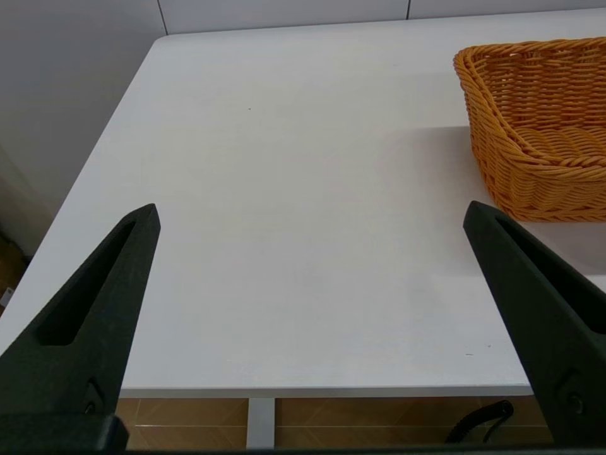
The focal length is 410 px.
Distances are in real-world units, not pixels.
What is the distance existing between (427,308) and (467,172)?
173mm

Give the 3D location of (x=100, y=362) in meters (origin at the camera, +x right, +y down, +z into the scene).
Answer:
(-0.039, 0.026, 0.076)

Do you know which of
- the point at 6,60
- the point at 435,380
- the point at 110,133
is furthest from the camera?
the point at 6,60

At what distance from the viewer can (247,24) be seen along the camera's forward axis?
0.679 metres

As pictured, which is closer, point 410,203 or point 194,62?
point 410,203

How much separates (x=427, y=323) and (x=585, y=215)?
0.170 meters

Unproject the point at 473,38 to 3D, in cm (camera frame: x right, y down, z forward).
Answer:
(25.9, -28.8, 63.0)

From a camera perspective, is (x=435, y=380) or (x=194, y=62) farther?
(x=194, y=62)

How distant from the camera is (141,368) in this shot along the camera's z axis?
282 mm

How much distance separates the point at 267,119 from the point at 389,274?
0.259m

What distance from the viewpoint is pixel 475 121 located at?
375 mm

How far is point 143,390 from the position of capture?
27.4 cm

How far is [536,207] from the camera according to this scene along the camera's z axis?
0.337 metres

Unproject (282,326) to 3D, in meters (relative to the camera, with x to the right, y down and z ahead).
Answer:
(-0.016, 0.074, 0.303)

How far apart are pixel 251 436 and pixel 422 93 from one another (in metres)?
0.765

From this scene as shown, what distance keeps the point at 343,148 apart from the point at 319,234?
129mm

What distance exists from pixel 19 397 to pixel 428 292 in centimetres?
29.7

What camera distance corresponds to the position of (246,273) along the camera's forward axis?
1.110 ft

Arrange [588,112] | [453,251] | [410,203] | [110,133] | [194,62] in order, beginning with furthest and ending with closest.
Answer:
1. [194,62]
2. [110,133]
3. [588,112]
4. [410,203]
5. [453,251]

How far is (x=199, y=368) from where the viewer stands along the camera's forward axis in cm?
28.2

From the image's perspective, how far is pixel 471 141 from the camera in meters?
0.449

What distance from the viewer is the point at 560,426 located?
0.082 meters
